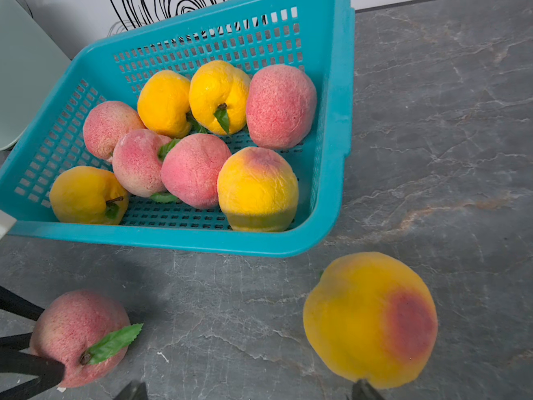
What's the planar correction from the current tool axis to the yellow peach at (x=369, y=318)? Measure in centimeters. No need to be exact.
It's 7 cm to the right and 3 cm down.
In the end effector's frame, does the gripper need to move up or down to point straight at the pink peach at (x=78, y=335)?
In the gripper's frame, the vertical direction toward the pink peach at (x=78, y=335) is down.
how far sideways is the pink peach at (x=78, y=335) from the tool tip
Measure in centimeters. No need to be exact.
14 cm to the left, approximately.
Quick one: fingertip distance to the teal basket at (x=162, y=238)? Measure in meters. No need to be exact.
That's about 0.11 m.
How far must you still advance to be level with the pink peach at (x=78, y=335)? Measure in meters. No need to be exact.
0.09 m from the fingertips.
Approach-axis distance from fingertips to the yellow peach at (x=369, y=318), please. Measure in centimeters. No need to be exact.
Still 5 cm.
